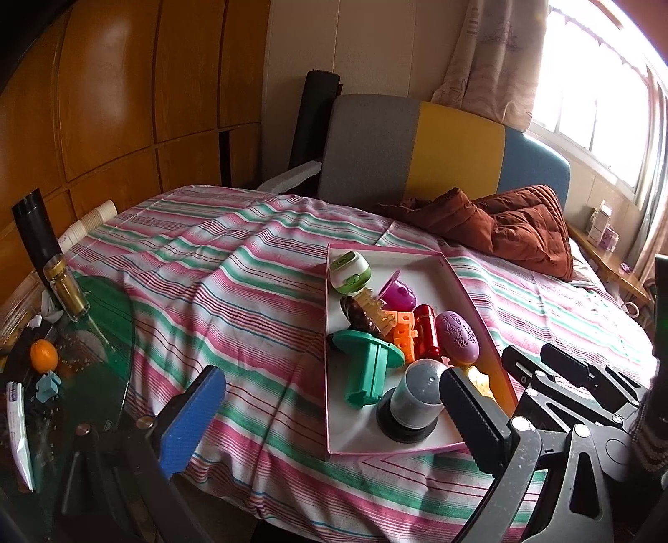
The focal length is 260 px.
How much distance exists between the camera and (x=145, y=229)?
18.59 inches

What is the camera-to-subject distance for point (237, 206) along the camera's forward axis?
22.15 inches

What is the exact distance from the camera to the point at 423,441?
188mm

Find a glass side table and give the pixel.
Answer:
(104,334)

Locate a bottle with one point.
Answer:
(67, 287)

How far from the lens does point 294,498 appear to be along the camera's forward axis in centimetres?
15.0

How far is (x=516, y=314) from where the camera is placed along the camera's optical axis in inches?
13.27

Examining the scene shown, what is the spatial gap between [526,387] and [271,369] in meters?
0.220

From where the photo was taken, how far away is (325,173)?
103.5 centimetres

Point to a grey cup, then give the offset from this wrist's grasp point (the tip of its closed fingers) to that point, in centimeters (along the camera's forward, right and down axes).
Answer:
(417, 396), offset (3.1, 6.0, 3.8)

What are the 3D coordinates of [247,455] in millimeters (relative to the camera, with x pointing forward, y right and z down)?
(173, -70, 135)

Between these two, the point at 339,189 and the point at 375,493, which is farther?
the point at 339,189

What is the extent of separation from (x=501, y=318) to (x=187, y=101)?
1.205 meters

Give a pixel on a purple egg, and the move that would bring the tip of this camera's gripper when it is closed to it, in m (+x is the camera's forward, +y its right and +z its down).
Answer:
[457, 336], offset (0.123, 0.137, 0.014)

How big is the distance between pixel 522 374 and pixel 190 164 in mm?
1190

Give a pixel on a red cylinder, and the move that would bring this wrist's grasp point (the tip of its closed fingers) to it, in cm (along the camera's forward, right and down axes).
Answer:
(427, 329), offset (13.3, 10.4, 0.6)

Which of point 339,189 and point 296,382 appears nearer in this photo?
point 296,382

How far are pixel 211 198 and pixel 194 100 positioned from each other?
586 mm

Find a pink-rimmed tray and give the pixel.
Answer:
(397, 451)

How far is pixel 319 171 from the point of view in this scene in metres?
1.041

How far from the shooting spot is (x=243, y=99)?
0.985 meters

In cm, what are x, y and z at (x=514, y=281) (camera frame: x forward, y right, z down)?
(41.2, 35.8, -2.0)
